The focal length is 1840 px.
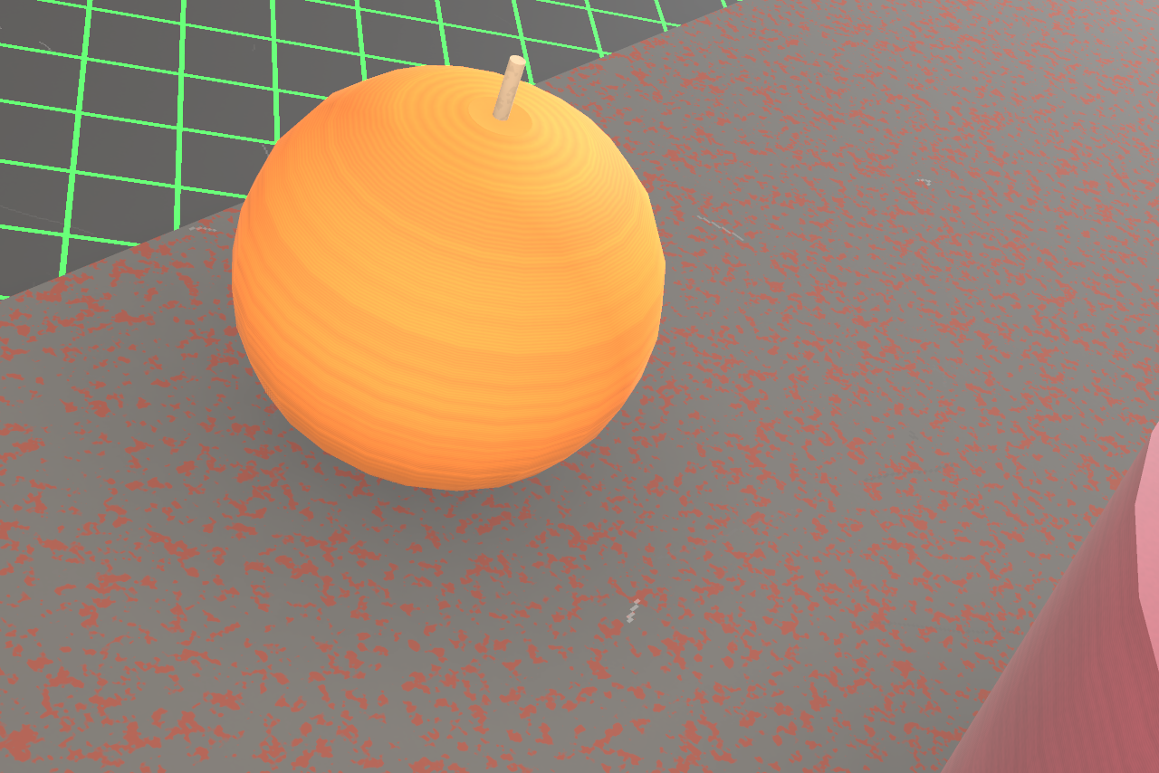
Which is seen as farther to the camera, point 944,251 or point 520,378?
point 944,251

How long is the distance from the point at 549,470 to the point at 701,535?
0.029m

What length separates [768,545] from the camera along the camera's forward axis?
12.76 inches

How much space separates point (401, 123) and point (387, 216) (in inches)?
0.66

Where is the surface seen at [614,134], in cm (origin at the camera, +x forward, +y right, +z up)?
(41.1, 0.8, 5.6)

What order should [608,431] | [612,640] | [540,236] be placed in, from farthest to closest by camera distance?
1. [608,431]
2. [612,640]
3. [540,236]

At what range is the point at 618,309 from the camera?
0.280m

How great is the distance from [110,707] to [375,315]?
0.219ft

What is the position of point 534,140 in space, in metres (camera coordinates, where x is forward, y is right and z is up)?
(0.279, -0.007, 0.037)

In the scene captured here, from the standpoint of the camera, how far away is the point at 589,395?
11.11 inches

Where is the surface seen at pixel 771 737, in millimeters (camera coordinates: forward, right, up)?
(291, 30, -55)

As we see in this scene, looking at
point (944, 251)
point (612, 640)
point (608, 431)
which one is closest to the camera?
point (612, 640)

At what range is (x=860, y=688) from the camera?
305 mm

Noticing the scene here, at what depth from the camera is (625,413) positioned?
340mm

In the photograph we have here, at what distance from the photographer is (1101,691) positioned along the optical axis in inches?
7.63

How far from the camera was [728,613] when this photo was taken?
1.013ft

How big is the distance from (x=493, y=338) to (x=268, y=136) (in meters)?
0.125

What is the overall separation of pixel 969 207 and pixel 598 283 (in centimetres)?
18.2

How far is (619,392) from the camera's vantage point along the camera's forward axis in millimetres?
291

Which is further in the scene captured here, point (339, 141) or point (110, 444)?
point (110, 444)

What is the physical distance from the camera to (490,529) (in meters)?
0.307

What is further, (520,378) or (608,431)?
(608,431)
